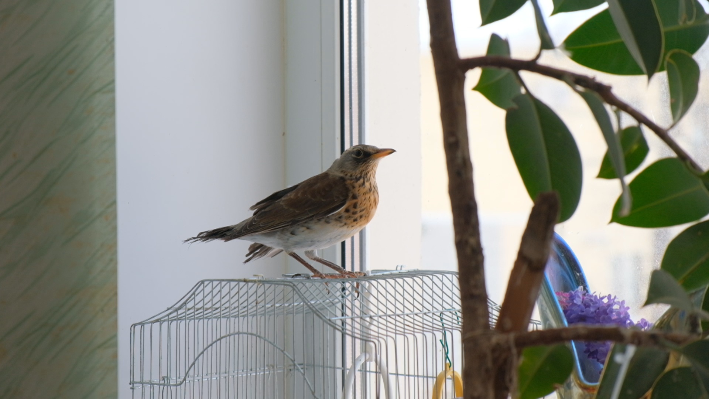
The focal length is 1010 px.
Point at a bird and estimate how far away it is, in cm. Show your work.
Pixel: (311, 212)
Endpoints: (185, 242), (395, 151)
Apparent size = sqrt((395 - 185)**2 + (242 - 151)**2) = 229 px
Real size ~ 26.0 cm
Distance = focal length * real size / apparent size = 1010 * 26.0 / 229 = 114.7 cm
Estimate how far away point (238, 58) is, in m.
1.302
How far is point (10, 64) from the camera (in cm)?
114.6
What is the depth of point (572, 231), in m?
1.108
